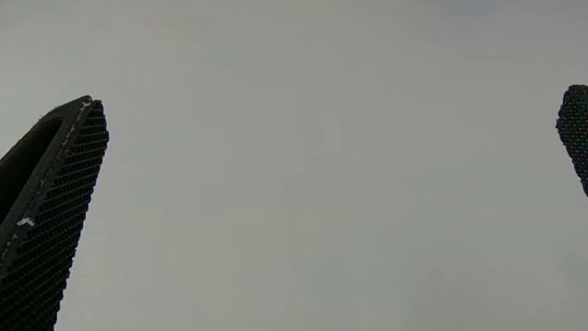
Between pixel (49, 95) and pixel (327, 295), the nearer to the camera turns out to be pixel (327, 295).
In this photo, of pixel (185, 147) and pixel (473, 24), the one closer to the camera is pixel (185, 147).
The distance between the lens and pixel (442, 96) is 371 mm.
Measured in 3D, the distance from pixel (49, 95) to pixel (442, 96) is 249 mm.
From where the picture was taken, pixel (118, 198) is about 308 mm away.
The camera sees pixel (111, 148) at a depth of 336 mm.
